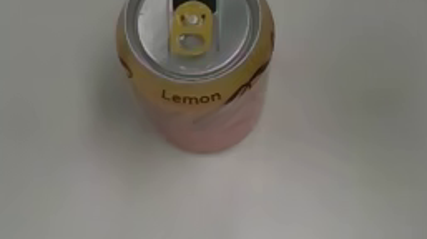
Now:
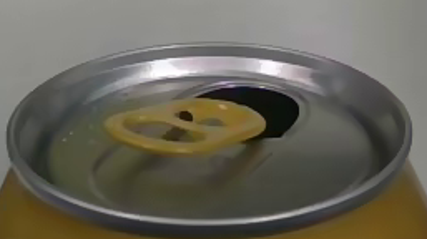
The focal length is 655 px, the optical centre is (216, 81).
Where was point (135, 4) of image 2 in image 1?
out of view
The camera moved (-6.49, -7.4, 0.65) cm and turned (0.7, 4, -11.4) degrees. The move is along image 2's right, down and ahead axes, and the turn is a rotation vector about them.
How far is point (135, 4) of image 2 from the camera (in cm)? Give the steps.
Match in image 1: out of view, so can't triangulate
Depth ≈ 40.4 cm
